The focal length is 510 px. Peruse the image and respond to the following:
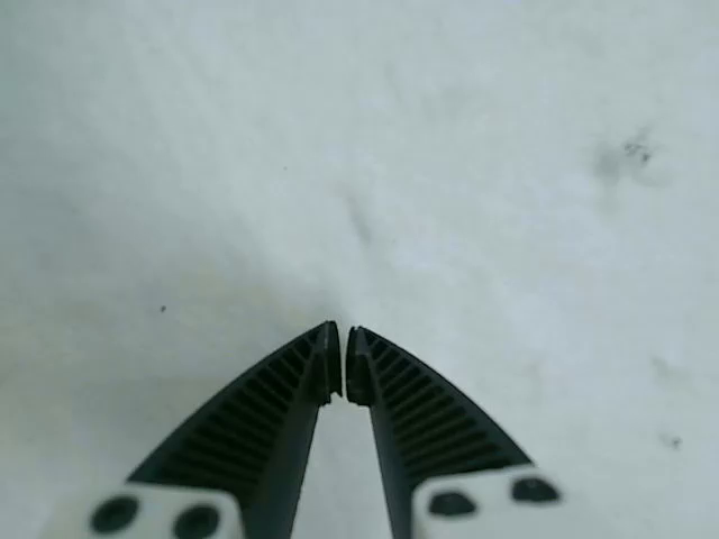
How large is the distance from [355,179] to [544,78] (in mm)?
51

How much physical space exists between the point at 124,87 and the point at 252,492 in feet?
0.29

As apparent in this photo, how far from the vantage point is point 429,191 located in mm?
124

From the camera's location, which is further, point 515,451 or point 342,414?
point 342,414

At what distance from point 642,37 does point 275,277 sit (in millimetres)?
107

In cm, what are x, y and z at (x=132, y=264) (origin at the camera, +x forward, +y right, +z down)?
(12.5, -5.4, 0.1)

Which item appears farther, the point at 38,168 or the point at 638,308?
the point at 638,308

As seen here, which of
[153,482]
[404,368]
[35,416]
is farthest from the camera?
[35,416]

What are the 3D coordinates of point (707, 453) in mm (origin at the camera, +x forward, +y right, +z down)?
(154, 107, 58)

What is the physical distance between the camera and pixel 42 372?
130 mm

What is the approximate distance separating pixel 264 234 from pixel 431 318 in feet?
0.16

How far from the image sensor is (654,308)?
0.462 feet

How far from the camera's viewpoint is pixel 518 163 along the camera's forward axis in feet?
0.41

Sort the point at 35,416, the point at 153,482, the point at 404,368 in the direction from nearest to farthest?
1. the point at 153,482
2. the point at 404,368
3. the point at 35,416

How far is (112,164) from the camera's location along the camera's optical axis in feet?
0.38

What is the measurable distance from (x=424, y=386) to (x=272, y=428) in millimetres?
31

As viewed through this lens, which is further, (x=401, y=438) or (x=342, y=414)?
(x=342, y=414)

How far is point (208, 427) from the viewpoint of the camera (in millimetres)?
93

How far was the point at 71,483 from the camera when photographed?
5.45 inches

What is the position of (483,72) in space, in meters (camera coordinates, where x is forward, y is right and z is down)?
(0.121, 0.031, -0.045)

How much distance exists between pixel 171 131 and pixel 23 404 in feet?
0.26

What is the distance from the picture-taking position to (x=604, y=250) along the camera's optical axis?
0.14m

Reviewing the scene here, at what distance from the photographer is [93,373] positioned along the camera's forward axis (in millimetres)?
131
